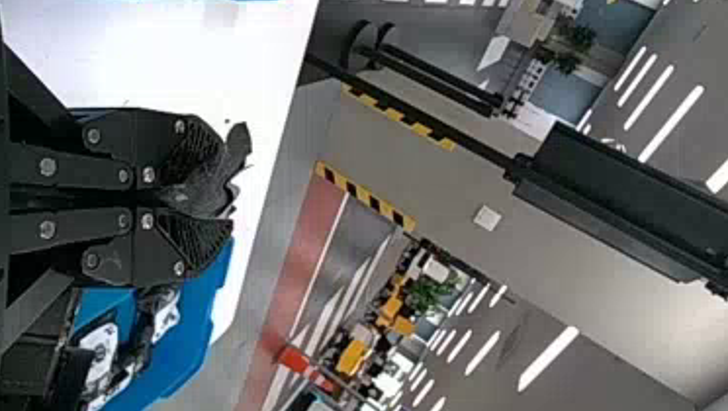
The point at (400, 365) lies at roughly 8.9 m from the camera.
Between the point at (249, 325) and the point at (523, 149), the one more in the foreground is the point at (523, 149).
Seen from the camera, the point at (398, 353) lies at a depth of 9.3 m.
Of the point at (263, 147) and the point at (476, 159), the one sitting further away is the point at (476, 159).
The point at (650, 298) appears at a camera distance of 2.2 m.
